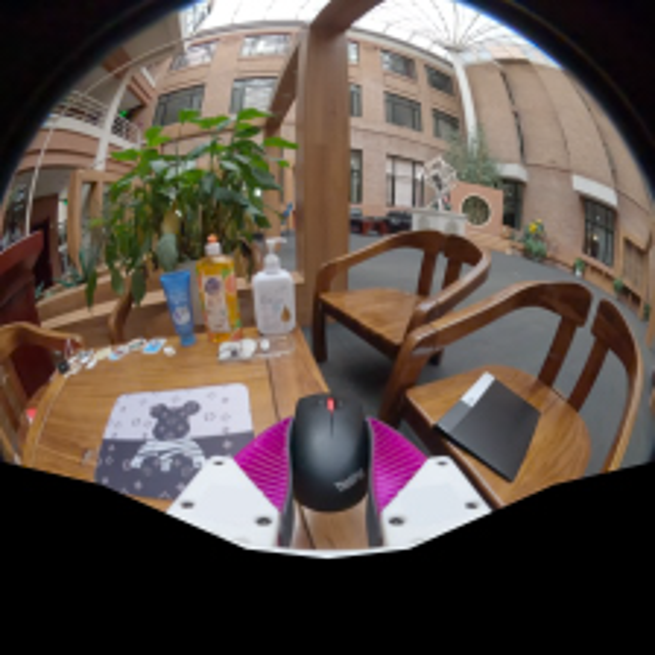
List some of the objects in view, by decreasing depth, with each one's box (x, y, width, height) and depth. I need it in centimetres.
1. wooden chair: [313, 231, 178, 132]; 101.8 cm
2. white pump bottle: [251, 237, 44, 99]; 50.4 cm
3. black folder: [436, 380, 105, 102]; 46.6 cm
4. yellow soap bottle: [196, 234, 47, 108]; 45.9 cm
5. blue tube: [161, 269, 35, 76]; 45.2 cm
6. bear print mouse pad: [94, 383, 160, 117]; 26.2 cm

